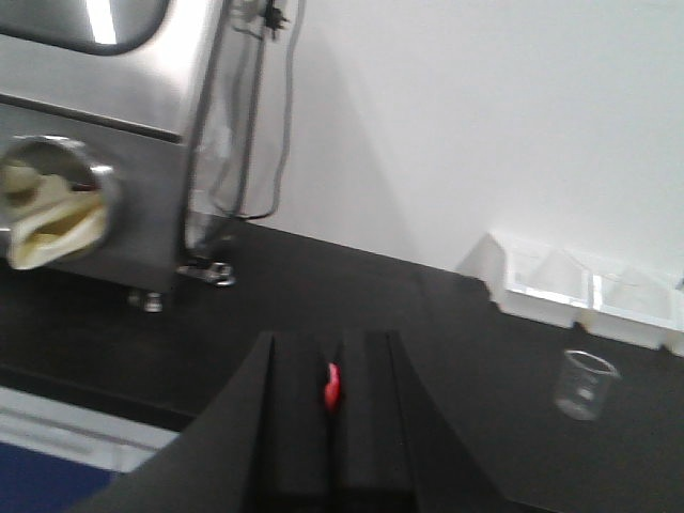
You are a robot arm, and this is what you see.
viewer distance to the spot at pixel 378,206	1.19 m.
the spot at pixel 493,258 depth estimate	1.13 m.
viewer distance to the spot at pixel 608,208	1.15 m.
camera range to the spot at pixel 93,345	0.61 m.
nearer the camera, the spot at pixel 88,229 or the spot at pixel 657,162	The spot at pixel 88,229.
